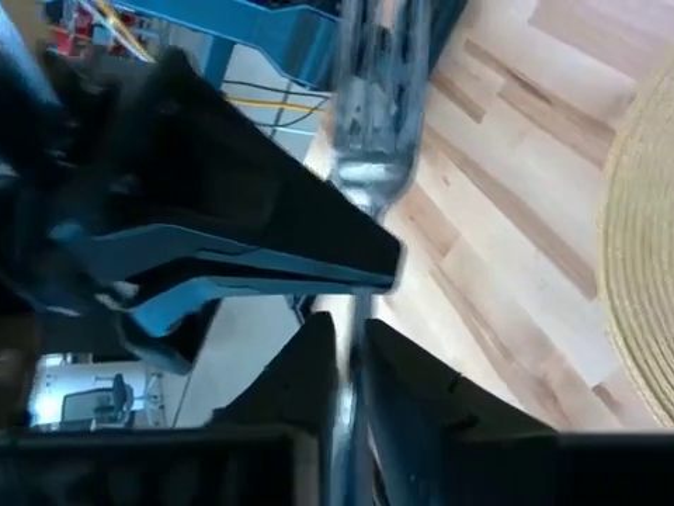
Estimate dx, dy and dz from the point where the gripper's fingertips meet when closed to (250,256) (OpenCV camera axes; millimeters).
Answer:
(-25, -19, 3)

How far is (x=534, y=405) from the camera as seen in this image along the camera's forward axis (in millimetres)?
368

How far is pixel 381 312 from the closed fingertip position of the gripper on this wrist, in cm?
43.7

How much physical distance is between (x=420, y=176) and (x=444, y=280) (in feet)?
0.382

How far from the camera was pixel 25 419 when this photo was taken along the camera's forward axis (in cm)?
12.0

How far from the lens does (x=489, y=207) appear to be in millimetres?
416

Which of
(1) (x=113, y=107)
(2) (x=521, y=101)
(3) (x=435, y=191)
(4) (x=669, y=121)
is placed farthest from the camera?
(3) (x=435, y=191)

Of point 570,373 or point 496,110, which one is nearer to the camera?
point 570,373

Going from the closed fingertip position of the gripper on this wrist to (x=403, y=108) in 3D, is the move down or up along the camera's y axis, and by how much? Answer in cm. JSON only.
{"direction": "up", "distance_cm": 5.8}

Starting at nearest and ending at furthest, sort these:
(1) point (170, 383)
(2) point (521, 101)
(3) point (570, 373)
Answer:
(3) point (570, 373) → (2) point (521, 101) → (1) point (170, 383)

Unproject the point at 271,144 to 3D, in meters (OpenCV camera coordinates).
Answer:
(-0.018, -0.029, 0.120)

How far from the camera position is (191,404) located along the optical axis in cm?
421.1

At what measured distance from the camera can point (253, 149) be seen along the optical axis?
11.8 centimetres

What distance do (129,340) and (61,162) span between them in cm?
8.7

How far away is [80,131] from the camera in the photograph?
0.329ft

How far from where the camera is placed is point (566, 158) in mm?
355

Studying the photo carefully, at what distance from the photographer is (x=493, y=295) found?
407 mm

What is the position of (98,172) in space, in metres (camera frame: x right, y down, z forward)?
(-0.052, -0.018, 0.095)

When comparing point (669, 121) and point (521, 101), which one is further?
point (521, 101)

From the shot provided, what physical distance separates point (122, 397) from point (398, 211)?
5.321m

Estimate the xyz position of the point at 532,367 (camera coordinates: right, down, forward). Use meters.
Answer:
(0.155, 0.091, 0.371)

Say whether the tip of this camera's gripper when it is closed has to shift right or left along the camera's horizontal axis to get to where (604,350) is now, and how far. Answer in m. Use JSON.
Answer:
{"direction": "right", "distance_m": 0.182}

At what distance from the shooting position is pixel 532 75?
0.383 metres

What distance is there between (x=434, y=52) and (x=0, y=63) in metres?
0.457

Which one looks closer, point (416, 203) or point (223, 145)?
point (223, 145)

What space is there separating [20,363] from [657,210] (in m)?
0.347

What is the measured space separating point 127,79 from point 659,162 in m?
0.321
